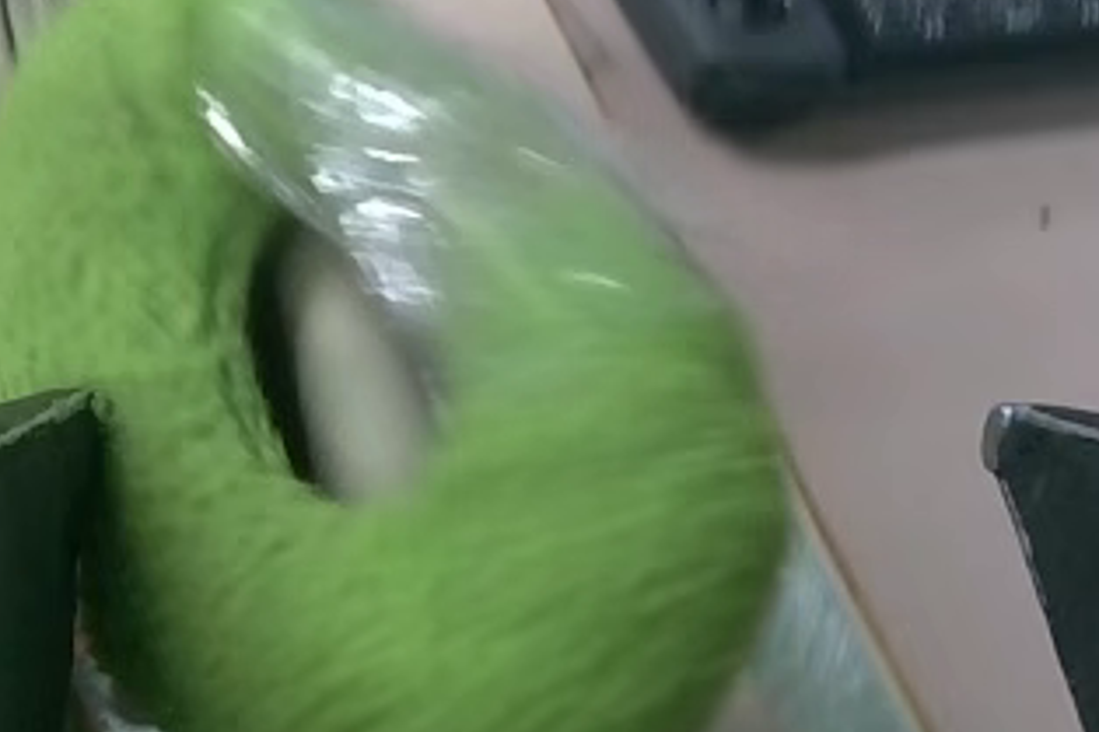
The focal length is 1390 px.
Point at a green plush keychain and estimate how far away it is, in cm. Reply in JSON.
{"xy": [442, 674], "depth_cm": 9.0}
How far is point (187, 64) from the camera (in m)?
0.114
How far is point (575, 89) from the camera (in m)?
0.372
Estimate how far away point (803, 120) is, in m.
0.373
